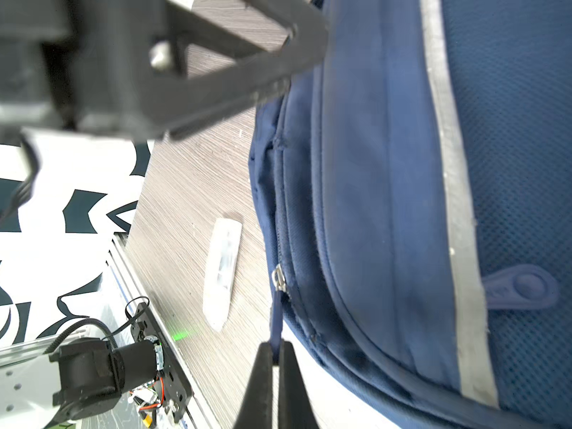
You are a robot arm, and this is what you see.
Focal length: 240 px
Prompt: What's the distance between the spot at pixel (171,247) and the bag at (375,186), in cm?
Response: around 40.4cm

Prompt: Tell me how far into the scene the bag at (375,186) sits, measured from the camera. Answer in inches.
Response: around 4.2in

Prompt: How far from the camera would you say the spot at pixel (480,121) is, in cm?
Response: around 10.0cm

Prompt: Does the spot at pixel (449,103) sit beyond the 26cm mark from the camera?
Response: no

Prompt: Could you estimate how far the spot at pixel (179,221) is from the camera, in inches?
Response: around 16.2in

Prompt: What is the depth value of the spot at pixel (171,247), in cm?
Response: around 42.1cm

